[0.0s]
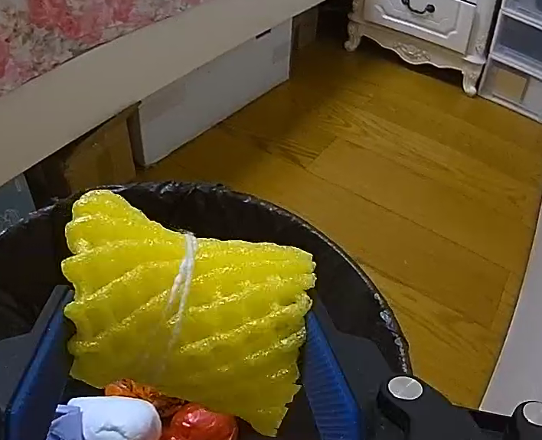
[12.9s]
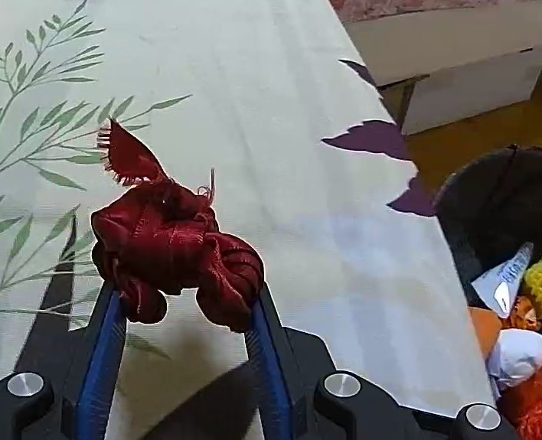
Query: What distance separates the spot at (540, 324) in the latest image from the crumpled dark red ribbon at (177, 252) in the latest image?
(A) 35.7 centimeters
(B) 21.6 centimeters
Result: (A) 35.7 centimeters
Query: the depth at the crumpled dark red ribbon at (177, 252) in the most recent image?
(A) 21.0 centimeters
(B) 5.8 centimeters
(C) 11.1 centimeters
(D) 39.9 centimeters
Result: (C) 11.1 centimeters
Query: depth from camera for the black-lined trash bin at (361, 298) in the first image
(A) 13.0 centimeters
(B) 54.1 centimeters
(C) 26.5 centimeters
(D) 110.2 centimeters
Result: (C) 26.5 centimeters
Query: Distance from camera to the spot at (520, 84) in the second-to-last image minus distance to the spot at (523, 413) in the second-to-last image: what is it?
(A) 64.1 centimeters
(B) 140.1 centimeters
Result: (B) 140.1 centimeters
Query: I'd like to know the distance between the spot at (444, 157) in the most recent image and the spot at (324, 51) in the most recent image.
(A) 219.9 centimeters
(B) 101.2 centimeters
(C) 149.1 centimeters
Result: (B) 101.2 centimeters
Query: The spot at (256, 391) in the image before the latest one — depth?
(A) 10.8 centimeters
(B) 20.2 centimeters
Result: (A) 10.8 centimeters
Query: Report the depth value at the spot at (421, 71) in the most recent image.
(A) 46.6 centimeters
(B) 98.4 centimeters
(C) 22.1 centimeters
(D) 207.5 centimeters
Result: (B) 98.4 centimeters
